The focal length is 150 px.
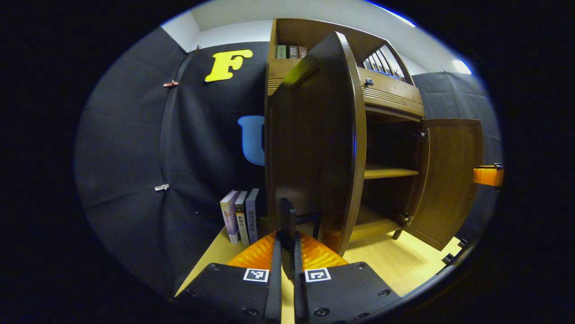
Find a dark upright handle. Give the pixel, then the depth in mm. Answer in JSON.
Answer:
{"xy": [288, 216], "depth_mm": 119}

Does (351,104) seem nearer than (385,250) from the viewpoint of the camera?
Yes

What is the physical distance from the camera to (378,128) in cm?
65.6

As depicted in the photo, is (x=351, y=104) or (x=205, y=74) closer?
(x=351, y=104)

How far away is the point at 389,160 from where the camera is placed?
0.575 meters

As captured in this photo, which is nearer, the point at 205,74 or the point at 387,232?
the point at 387,232

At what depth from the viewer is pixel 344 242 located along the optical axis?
10.8 centimetres

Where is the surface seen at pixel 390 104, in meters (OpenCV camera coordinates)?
(0.303, -0.197, 0.302)

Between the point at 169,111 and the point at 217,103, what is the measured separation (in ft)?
1.089

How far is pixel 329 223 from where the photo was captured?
0.409 feet

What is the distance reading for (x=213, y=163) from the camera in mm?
752

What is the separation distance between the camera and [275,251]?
0.310 feet

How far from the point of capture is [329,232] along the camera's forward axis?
0.407ft

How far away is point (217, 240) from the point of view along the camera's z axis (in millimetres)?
514

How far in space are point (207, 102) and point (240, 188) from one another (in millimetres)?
611

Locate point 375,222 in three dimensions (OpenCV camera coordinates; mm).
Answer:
(417, 310, 525)

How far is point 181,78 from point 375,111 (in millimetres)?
1110

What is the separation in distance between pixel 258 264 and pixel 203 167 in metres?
0.819
